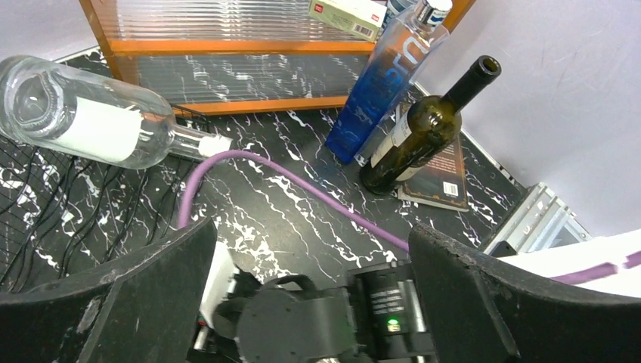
The straight-line distance between the gripper tips and the blue bottle at x=378, y=83 is 33.4 centimeters.
The straight-line distance between the gripper tips and the dark wine bottle at x=416, y=136 is 33.0 centimeters.
